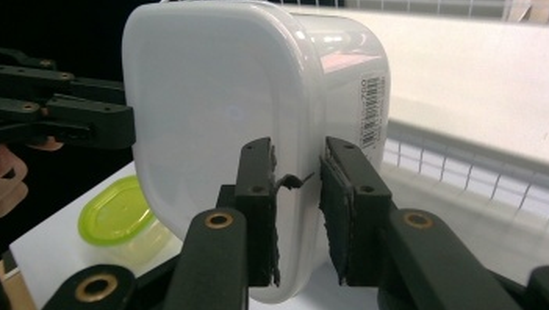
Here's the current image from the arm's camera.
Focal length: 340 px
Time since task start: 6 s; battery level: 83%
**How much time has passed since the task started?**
6 s

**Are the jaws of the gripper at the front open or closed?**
Partly open

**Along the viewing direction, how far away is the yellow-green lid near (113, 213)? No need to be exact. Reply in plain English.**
Estimated at 0.39 meters.

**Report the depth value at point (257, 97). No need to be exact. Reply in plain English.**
Maybe 0.12 meters.

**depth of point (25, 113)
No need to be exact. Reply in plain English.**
That's 0.17 meters.

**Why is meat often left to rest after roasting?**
Resting helps the meat hold on to its juices when it is cut.

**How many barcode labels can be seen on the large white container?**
There is one barcode label.

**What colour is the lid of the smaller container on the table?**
The lid is bright yellow-green.

